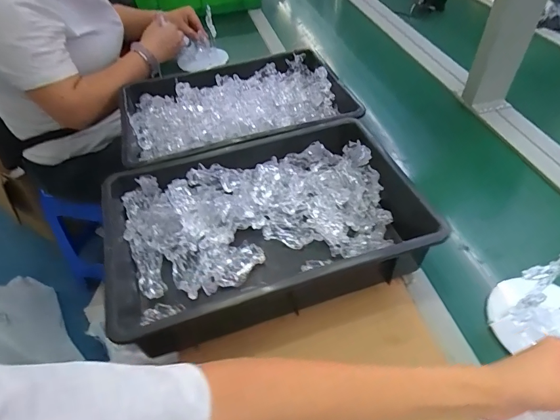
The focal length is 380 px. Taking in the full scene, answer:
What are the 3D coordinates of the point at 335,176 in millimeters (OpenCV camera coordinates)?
(89, -53, 604)

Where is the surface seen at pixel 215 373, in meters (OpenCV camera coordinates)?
(-0.052, 0.131, 0.304)

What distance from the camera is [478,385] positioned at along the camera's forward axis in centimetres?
30.6

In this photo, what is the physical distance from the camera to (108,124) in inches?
36.96

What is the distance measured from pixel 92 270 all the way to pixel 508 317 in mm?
1288

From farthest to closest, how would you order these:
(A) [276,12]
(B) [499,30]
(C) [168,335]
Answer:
(A) [276,12] → (B) [499,30] → (C) [168,335]

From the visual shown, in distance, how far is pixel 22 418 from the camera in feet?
0.665

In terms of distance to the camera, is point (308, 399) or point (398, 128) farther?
point (398, 128)

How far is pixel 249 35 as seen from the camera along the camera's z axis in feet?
3.631

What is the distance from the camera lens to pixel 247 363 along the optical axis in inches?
12.27

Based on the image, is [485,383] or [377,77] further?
[377,77]

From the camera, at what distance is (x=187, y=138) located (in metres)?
0.633

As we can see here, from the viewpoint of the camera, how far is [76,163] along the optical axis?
3.072ft

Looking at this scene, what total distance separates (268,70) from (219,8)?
45.6cm

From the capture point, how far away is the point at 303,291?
0.445 meters

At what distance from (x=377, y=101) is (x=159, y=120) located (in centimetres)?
127.8

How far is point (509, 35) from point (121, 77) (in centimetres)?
77.7

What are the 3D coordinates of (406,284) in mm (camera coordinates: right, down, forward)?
(178, 105, 532)

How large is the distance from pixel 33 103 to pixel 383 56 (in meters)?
1.335

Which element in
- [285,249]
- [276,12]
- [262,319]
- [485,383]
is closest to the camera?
[485,383]

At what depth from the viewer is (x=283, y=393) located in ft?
1.015

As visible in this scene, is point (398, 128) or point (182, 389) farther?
point (398, 128)

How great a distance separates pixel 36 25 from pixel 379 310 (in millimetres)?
768
